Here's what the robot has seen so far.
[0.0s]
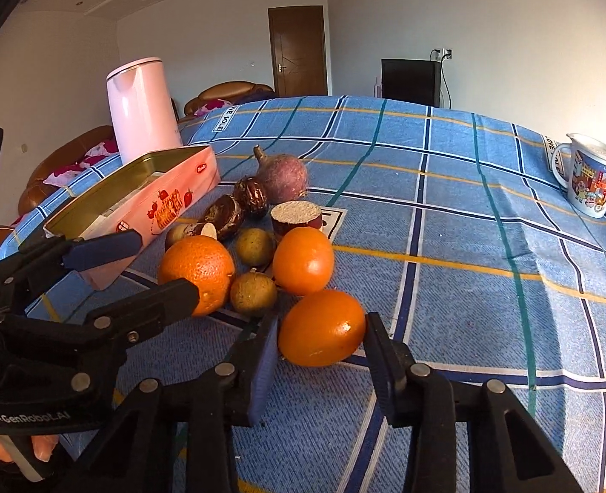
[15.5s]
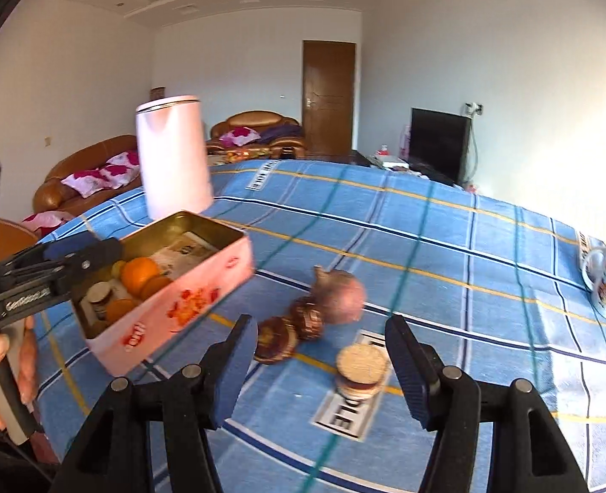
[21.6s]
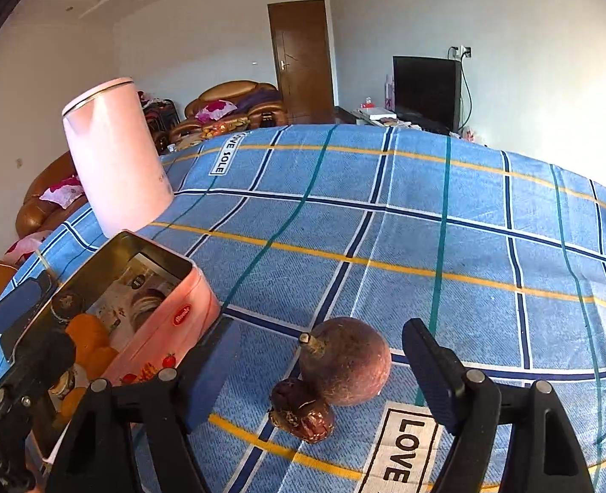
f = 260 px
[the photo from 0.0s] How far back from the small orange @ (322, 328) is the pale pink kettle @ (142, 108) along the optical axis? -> 26.0 cm more distance.
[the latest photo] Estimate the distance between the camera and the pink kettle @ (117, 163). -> Around 27.2 cm.
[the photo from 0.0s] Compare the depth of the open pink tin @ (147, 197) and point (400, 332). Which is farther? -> The open pink tin @ (147, 197), by depth.
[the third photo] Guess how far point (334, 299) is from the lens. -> It's 19.2 cm away.
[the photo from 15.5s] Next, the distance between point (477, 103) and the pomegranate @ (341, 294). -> Roughly 179.7 cm in a straight line.
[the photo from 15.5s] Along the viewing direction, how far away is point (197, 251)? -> Approximately 33.5 cm.
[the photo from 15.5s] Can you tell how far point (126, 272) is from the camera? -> About 24.1 cm.
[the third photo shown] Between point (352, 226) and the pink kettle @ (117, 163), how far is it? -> Close to 31.3 cm.
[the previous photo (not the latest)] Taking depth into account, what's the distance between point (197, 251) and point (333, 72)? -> Just about 447.1 cm.
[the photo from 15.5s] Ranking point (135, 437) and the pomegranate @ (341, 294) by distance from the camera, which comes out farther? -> The pomegranate @ (341, 294).
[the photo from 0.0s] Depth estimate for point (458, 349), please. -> 11.1 cm or so.
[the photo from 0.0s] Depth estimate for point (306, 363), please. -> It's about 10.6 cm away.
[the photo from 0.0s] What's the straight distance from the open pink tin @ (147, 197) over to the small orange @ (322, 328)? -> roughly 20.1 cm
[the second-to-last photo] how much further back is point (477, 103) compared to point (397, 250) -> Point (477, 103) is farther by 90.8 cm.
